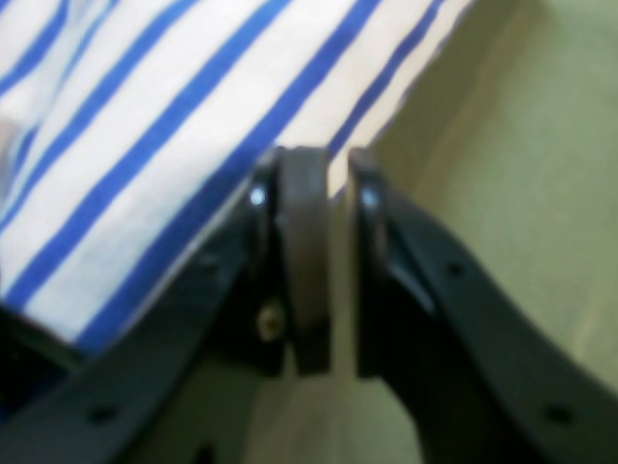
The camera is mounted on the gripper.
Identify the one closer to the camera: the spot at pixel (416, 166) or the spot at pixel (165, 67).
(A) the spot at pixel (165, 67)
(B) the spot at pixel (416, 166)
(A) the spot at pixel (165, 67)
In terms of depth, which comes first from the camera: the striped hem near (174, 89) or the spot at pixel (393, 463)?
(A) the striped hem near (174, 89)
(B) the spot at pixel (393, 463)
(A) the striped hem near (174, 89)
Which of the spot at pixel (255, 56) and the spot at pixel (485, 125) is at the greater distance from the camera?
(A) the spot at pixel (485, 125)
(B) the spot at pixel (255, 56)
(A) the spot at pixel (485, 125)
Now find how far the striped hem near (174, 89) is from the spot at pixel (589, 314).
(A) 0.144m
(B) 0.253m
(A) 0.144m
